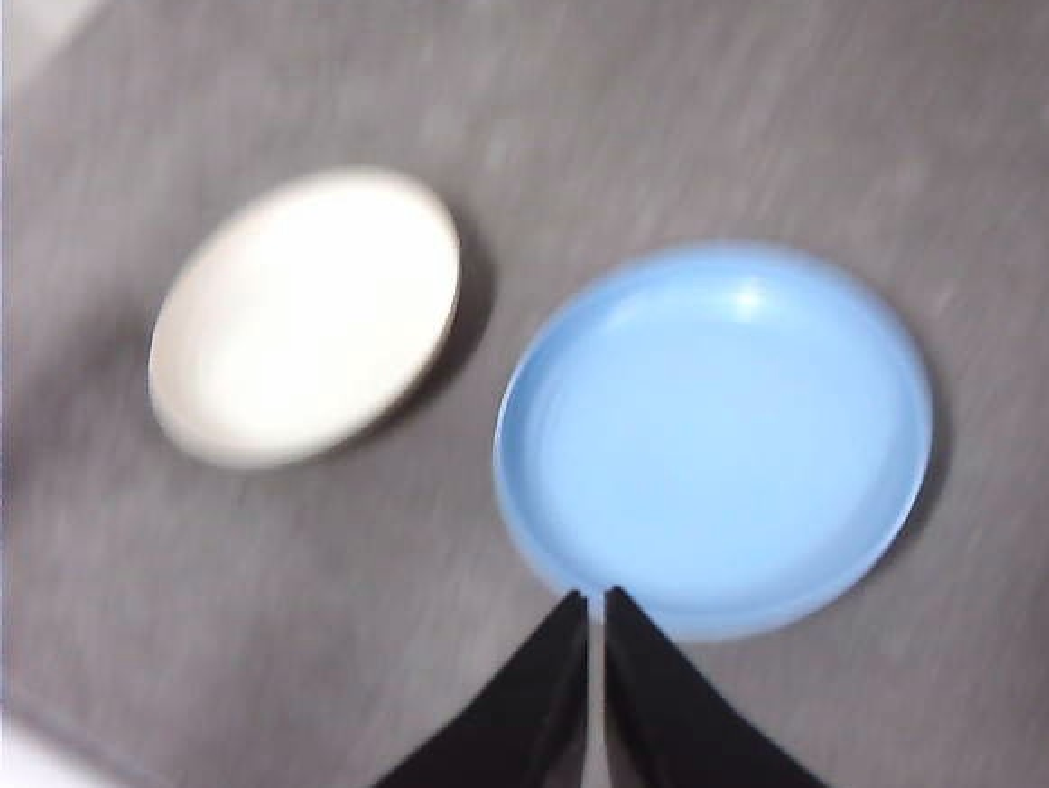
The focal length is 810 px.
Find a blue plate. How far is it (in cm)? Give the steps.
Location: (715, 432)
Edges: (524, 356), (907, 517)
Size in pixels = √((907 - 524)² + (517 - 356)²) = 415 px
Real size ≈ 19.9 cm
Distance from the camera = focal length × real size / size in pixels = 810 × 19.9 / 415 = 38.8 cm
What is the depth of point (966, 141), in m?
0.442
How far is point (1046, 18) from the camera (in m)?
0.466
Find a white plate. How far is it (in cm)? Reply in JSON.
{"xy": [306, 313], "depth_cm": 50.2}
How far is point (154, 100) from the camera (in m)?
0.667
